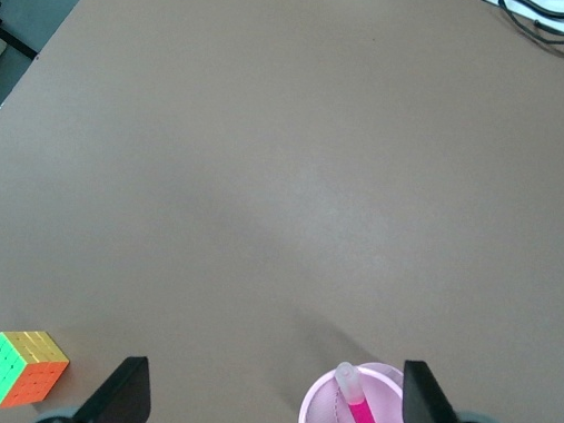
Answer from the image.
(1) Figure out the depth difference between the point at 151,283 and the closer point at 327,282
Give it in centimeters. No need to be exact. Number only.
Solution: 8
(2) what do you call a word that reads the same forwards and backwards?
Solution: it's called a palindrome, like "level".
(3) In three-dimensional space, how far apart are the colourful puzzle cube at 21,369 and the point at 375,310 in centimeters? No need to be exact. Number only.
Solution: 39
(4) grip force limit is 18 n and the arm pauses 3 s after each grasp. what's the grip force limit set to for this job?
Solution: 18 n
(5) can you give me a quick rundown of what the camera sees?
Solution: it's a view of a mostly empty grey-brown surface, with two dark gripper fingers at the bottom edge. a puzzle cube sits at the lower left, and a pink container with something inside is near the bottom right. some dark cables show in the top right corner.
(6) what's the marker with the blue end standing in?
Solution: the marker-like thing actually has a bright pink end, not blue, and it's in a light pink container.
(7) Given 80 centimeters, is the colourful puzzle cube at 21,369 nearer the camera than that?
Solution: yes
